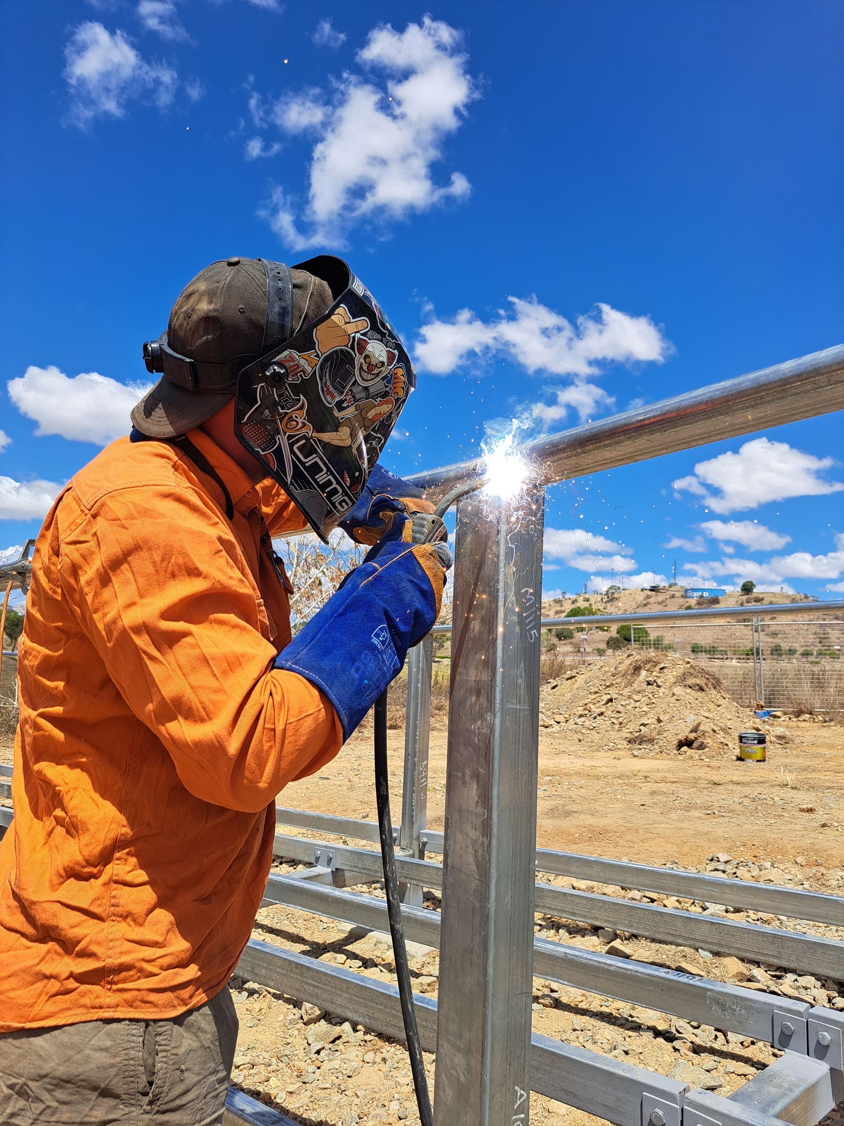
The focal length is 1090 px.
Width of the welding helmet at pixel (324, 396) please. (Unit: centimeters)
Around 21.0 centimeters, I'd say.
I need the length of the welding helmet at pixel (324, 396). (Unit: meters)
My estimate is 0.330 meters.
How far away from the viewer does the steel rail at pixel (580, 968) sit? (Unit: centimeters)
Maybe 222.0 centimeters.
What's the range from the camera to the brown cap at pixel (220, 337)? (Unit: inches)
Approximately 52.4 inches.
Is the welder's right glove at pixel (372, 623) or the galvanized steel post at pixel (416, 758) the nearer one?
It's the welder's right glove.
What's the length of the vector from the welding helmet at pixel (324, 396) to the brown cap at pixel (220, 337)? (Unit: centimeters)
I'd say 14.6 centimeters.
